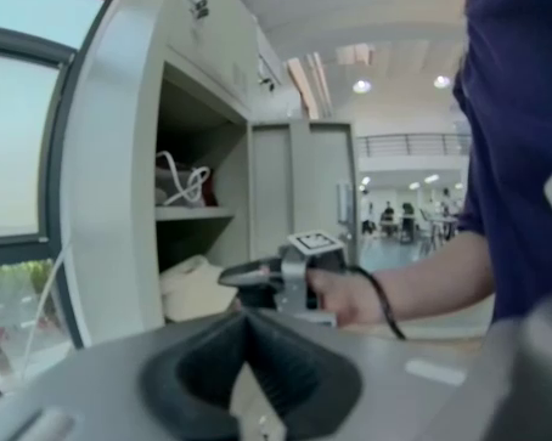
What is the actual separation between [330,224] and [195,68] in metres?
0.411

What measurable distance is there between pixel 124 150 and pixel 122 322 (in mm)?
227

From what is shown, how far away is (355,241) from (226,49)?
52.5cm

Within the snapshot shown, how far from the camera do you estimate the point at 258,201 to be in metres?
0.422

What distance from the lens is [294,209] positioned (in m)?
0.412

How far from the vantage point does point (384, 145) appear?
18.358ft

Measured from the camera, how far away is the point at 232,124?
433mm

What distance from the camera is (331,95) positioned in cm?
546.9

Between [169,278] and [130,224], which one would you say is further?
[169,278]

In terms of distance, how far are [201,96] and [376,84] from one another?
7079mm

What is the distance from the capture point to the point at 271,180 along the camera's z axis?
1.373ft

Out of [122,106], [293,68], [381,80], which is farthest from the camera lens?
[381,80]

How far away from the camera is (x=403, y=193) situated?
5538 millimetres

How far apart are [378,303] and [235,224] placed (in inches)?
13.67

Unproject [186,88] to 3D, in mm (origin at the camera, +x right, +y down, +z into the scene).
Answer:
(-140, -223, 240)

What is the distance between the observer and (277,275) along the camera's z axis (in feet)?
0.820

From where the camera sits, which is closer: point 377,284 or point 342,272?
point 377,284

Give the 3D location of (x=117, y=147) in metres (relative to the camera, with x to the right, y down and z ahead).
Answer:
(-0.183, -0.088, 0.157)

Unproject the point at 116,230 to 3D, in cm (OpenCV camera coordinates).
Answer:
(-18.4, 1.2, 16.4)

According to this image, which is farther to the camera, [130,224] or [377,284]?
[377,284]

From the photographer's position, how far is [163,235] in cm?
54.8

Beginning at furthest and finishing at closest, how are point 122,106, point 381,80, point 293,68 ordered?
point 381,80 > point 293,68 > point 122,106

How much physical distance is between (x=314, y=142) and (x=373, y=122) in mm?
6655
